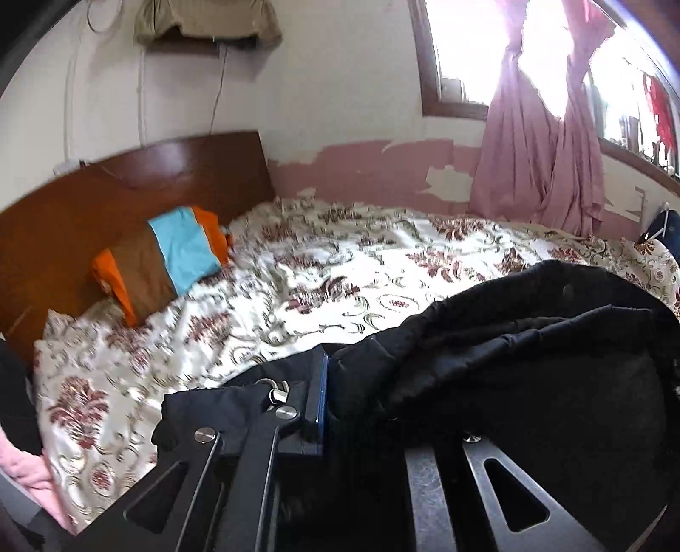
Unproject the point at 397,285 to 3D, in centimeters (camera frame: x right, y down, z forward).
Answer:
(11.7, -1.8, 49.0)

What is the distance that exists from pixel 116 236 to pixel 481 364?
995 millimetres

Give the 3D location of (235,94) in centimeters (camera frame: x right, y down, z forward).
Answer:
(-53.5, -107.0, 101.4)

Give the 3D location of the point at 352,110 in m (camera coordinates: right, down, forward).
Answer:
(0.077, -0.889, 1.027)

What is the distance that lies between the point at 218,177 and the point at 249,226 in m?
0.284

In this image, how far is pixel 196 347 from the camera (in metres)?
0.478

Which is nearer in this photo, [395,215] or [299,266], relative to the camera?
[299,266]

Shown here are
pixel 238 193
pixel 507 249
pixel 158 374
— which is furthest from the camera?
pixel 238 193

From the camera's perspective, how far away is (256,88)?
3.659 ft

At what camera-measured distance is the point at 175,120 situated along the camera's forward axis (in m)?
0.799

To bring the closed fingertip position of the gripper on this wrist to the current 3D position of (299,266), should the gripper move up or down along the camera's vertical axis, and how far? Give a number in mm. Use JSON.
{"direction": "up", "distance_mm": 122}

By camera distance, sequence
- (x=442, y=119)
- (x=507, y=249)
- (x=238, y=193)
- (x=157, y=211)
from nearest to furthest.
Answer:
(x=507, y=249)
(x=157, y=211)
(x=442, y=119)
(x=238, y=193)

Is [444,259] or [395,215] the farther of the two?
[395,215]

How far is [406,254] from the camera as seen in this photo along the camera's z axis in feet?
1.938

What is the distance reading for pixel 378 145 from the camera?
1.074 meters

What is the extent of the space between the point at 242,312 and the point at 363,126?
3.363 ft

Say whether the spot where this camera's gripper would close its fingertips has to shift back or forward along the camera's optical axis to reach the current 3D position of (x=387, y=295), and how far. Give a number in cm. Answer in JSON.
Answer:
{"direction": "forward", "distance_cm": 33.3}

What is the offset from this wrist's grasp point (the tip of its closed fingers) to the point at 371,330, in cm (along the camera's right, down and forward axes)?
(5.1, 1.6, 24.5)

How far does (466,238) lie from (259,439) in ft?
2.840

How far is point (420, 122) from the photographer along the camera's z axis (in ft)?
3.063

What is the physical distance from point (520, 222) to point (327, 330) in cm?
101.9

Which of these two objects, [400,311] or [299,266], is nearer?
[400,311]

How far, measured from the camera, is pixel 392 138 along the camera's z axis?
103.1 cm

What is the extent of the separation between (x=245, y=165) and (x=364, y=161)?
1.957ft

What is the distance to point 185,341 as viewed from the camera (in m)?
0.498

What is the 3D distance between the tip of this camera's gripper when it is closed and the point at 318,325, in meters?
0.267

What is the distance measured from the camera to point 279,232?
3.479 feet
